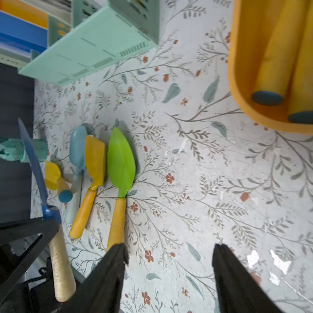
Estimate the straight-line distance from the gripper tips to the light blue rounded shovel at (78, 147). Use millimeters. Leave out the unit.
357
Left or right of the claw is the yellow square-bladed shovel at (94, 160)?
left
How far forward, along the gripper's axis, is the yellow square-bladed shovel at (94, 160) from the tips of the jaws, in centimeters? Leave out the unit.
21.9
